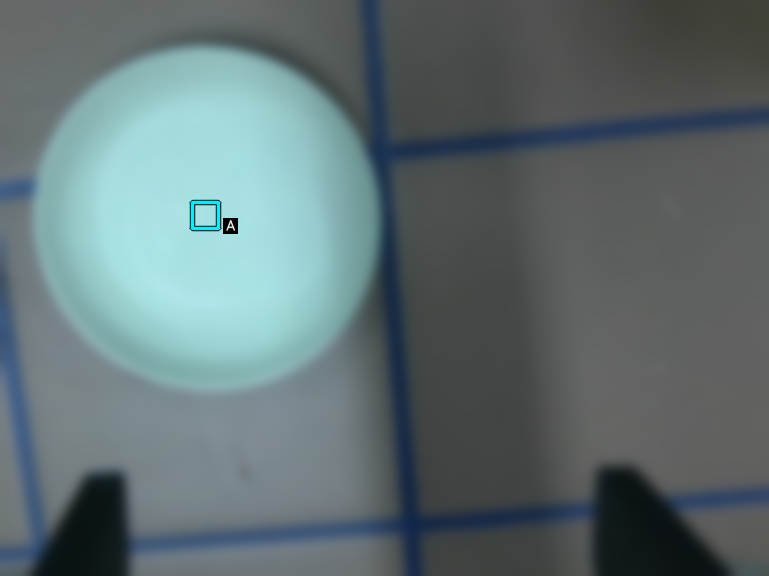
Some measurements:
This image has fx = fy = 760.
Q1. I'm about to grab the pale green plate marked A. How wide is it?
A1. About 20.2 cm.

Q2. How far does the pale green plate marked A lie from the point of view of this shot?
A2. Approximately 46.7 cm.

